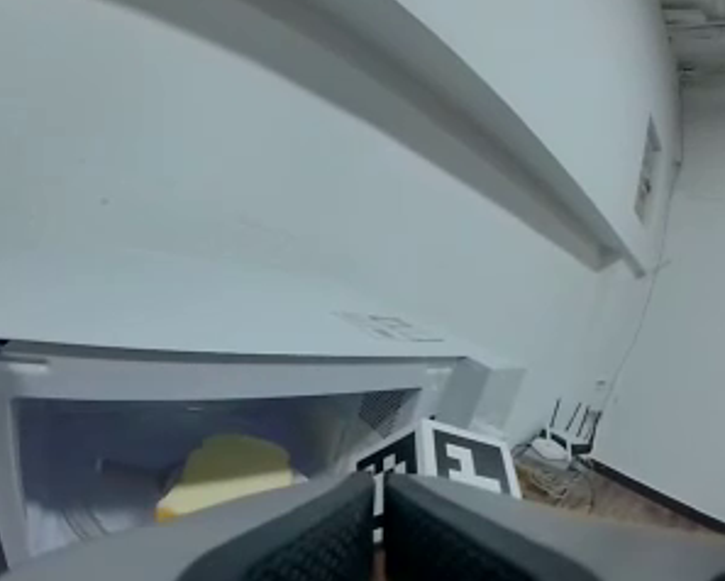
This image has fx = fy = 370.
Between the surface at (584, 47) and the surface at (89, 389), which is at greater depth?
the surface at (584, 47)

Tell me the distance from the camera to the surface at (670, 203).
217.9 cm

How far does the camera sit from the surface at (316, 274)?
78.7 cm

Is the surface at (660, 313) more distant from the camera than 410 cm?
no

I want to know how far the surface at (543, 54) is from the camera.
84.9 cm

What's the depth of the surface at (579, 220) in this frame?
153.0 cm

